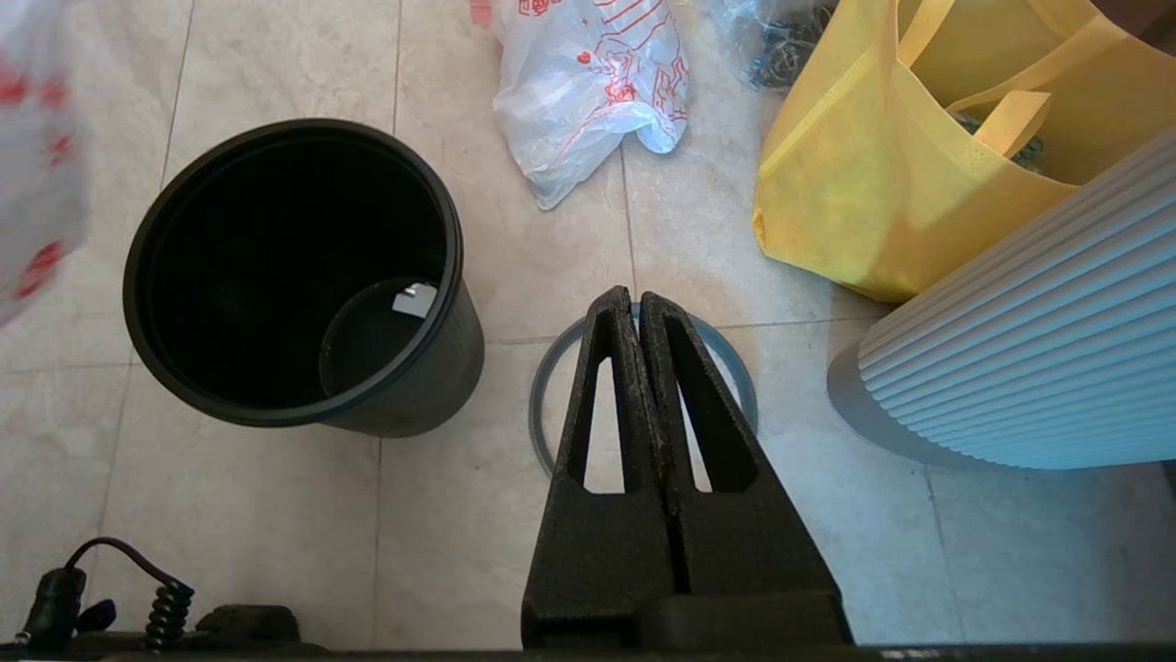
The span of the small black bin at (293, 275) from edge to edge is 0.26 m.
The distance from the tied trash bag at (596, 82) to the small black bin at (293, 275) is 0.42 m.
